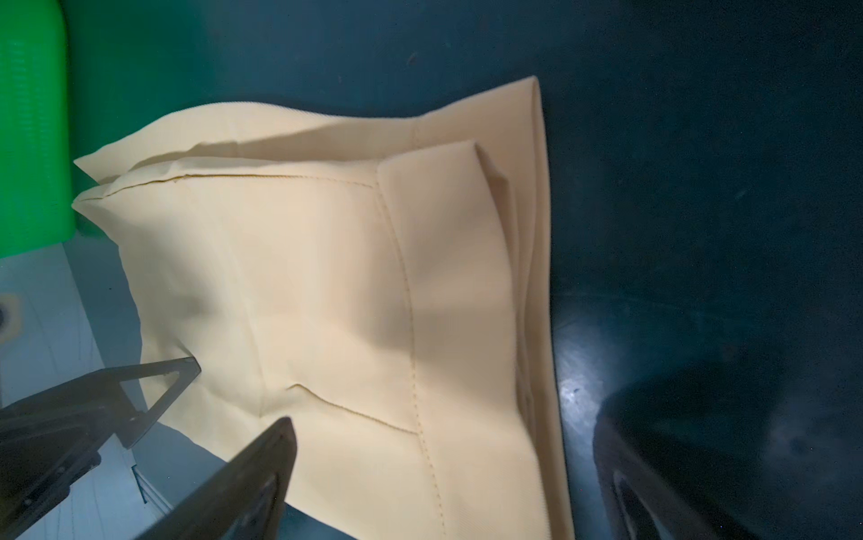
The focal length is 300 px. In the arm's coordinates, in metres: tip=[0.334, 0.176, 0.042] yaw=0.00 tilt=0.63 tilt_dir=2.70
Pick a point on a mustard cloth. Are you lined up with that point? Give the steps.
Mustard cloth: pixel (334, 250)
Where the gripper would land if it went straight down: (468, 399)
Error right in the picture ≈ -0.058 m
Error up in the picture ≈ 0.047 m
Picture right, in the arm's axes = (cos(yaw), sin(yaw)) = (cos(0.00), sin(0.00)) = (1.000, 0.000)
Picture up, in the arm's axes = (-sin(yaw), cos(yaw)) = (0.000, 1.000)
Move = error right · picture right + error up · picture up = -0.058 · (1.000, 0.000) + 0.047 · (0.000, 1.000) = (-0.058, 0.047) m
Goal = tip + move = (0.334, 0.176) + (-0.058, 0.047) = (0.276, 0.223) m
Length of the move = √((-0.058)² + 0.047²) = 0.075 m
Lined up (within 0.02 m)? 0.075 ≥ 0.02, so no
